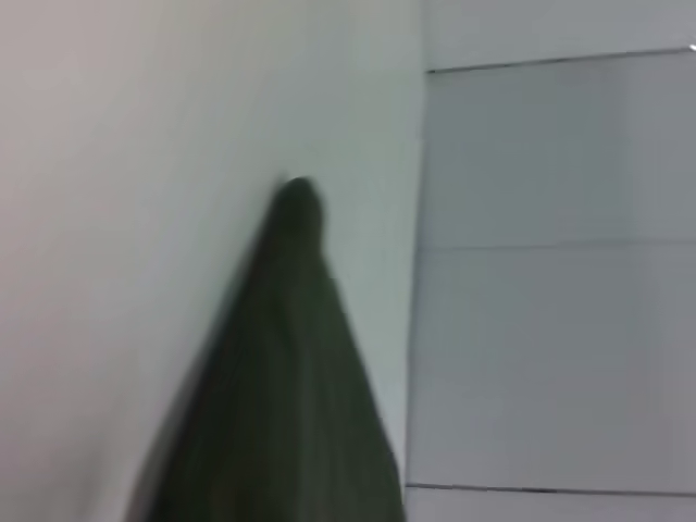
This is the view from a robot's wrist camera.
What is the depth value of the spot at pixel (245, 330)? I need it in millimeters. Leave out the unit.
297

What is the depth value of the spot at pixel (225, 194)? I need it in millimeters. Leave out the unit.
285

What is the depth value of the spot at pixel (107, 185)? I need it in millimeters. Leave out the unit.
198

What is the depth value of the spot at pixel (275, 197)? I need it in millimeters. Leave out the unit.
351

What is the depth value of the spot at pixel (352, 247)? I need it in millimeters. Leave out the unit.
537

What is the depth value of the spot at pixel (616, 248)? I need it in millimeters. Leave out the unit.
1010

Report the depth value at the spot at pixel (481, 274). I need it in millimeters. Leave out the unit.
1036

